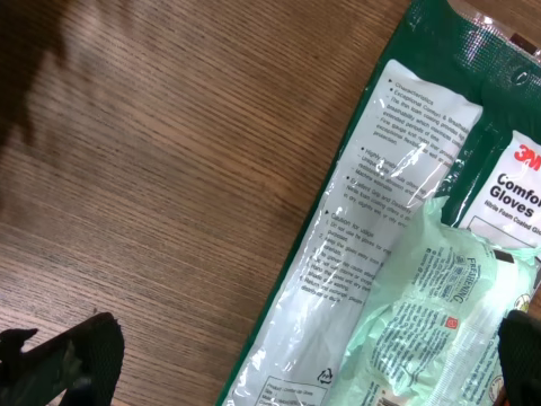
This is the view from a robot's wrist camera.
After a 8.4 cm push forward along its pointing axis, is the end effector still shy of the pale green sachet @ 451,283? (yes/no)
no

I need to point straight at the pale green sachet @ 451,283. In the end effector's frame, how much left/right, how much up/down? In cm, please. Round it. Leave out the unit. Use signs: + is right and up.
[6, -2]

